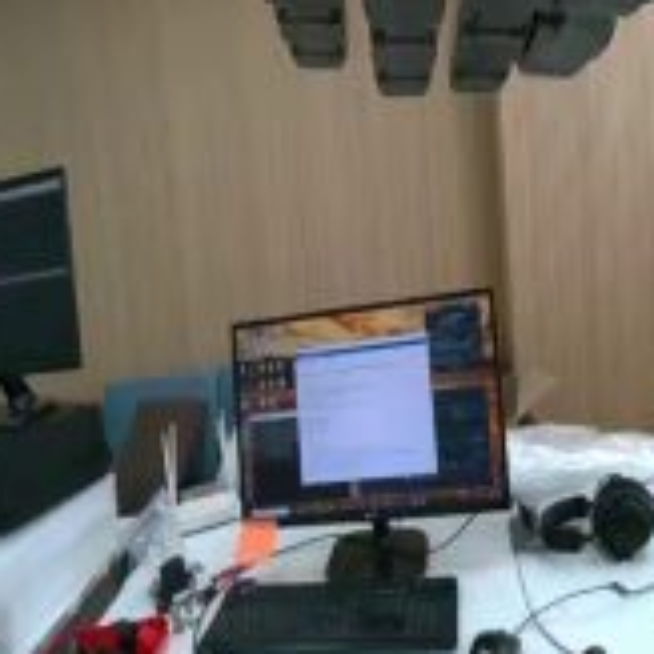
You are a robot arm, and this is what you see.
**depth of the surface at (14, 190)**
Approximately 117.8 centimetres

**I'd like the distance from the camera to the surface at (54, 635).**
Approximately 106.9 centimetres

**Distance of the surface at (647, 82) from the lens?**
Approximately 225.6 centimetres

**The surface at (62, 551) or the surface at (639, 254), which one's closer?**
The surface at (62, 551)

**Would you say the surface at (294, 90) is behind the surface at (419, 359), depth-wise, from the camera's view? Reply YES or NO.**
YES

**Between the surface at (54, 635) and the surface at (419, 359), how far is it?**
Approximately 78.8 centimetres

